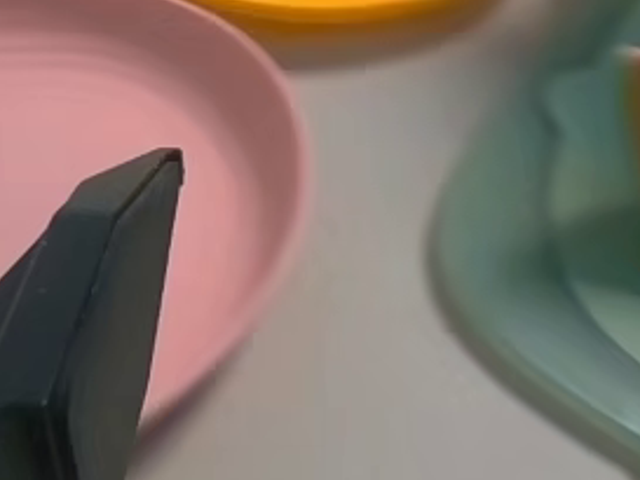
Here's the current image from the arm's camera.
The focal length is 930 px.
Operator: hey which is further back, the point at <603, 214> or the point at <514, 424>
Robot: point at <603, 214>
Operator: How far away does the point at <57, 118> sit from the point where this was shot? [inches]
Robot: 11.9
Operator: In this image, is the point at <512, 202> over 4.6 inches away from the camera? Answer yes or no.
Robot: Yes.
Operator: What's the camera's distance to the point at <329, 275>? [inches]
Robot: 10.2
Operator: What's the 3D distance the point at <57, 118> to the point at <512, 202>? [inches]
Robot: 5.8
